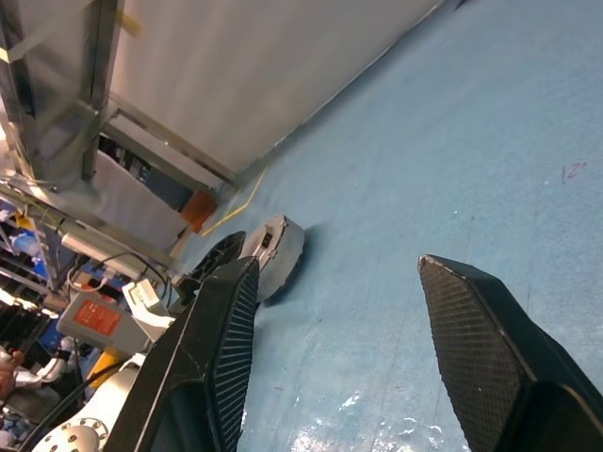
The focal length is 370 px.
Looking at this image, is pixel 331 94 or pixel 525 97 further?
pixel 331 94

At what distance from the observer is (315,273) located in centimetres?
34.1

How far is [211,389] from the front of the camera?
6.1 centimetres

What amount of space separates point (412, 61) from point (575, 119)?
276 millimetres

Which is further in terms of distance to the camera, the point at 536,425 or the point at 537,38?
the point at 537,38

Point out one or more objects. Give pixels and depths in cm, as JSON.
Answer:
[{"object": "blue plastic-covered tabletop", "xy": [528, 141], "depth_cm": 21.6}]

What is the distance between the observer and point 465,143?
0.26 metres

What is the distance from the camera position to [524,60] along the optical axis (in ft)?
0.85

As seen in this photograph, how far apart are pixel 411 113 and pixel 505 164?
0.16 m

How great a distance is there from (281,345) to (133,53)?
2.265 feet

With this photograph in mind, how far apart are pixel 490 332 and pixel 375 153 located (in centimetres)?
33.1

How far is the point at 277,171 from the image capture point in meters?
0.69

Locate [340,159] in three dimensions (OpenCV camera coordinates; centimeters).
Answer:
(5.2, -8.1, 45.6)

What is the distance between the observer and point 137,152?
1007 mm

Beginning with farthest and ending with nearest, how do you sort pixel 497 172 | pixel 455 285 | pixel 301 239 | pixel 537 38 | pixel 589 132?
pixel 301 239, pixel 537 38, pixel 497 172, pixel 589 132, pixel 455 285

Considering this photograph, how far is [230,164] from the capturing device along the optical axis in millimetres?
948

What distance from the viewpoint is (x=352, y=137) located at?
1.514 feet

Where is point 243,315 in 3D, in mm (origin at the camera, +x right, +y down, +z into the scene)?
(-12, 19, 79)
